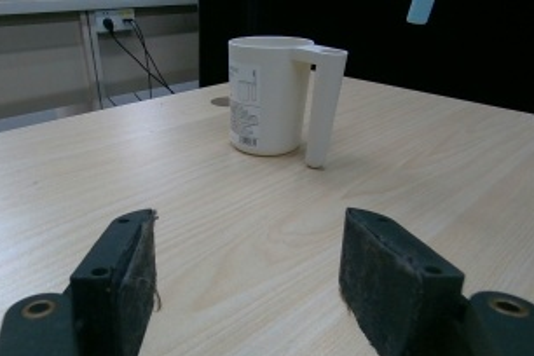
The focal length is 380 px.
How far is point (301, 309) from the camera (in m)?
0.198
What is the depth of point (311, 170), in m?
0.338
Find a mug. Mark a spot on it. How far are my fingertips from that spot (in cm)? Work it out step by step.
Where the fingertips would meet: pixel (252, 234), depth ≈ 11.4 cm
Mug: pixel (269, 60), depth ≈ 31.1 cm
Forward = object depth − fingertip depth = 31.1 − 11.4 = 19.7 cm
Right of the fingertips ≈ 3.1 cm
Down from the fingertips ≈ -13.1 cm
Distance = √(forward² + right² + down²) = √(19.7² + 3.1² + (-13.1)²) = 23.9 cm
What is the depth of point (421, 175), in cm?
33.3
